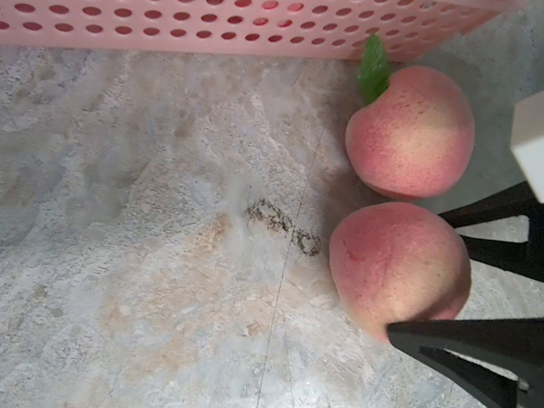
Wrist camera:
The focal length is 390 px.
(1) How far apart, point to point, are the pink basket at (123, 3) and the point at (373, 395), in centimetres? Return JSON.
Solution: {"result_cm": 26.0}
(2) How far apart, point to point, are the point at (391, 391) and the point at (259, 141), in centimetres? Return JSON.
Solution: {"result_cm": 18.0}
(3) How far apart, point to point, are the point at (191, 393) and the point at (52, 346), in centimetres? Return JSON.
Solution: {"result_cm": 7.9}
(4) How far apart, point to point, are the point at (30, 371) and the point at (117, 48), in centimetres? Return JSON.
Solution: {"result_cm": 16.9}
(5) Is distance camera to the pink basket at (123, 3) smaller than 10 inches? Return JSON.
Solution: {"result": true}
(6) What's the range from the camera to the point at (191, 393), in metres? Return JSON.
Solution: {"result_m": 0.221}
